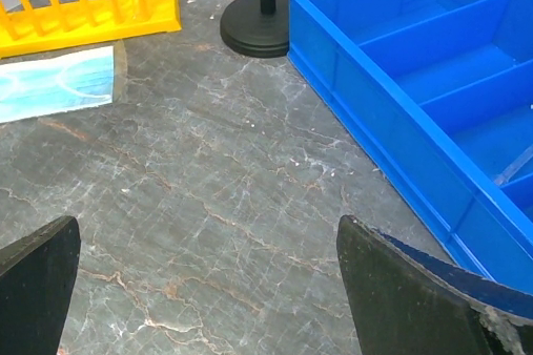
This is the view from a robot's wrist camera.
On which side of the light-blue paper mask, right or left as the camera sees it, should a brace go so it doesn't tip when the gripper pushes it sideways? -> left
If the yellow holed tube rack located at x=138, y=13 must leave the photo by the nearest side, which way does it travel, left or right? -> left
